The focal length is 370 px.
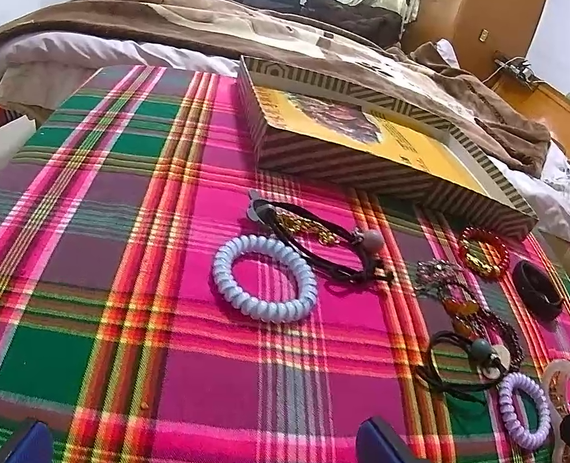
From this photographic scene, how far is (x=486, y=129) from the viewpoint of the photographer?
1177 millimetres

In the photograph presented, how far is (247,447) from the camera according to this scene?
117 mm

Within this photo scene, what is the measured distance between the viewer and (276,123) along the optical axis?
1.131 ft

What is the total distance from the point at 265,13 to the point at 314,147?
1.82 metres

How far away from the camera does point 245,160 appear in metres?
0.28

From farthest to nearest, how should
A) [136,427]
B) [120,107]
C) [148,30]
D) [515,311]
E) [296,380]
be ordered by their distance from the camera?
[148,30] → [120,107] → [515,311] → [296,380] → [136,427]

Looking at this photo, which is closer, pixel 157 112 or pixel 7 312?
pixel 7 312

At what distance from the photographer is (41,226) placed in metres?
0.17

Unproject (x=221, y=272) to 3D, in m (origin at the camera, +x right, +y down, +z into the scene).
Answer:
(-0.030, 0.019, 0.170)

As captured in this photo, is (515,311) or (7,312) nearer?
(7,312)

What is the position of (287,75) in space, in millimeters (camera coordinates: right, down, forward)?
(12, -202, 445)

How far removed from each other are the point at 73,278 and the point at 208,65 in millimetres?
622

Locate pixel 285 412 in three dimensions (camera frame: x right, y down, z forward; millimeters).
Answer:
(2, 71, 133)

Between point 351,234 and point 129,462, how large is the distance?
185 millimetres

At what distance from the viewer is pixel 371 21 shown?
2240 millimetres

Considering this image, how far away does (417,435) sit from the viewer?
14.4 centimetres

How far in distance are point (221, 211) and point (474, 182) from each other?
1.203ft

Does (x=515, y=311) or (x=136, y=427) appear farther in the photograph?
(x=515, y=311)

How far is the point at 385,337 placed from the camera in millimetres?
183

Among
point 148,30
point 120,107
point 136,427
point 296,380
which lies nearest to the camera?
point 136,427

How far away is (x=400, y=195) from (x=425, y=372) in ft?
0.55

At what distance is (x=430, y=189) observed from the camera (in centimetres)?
30.2
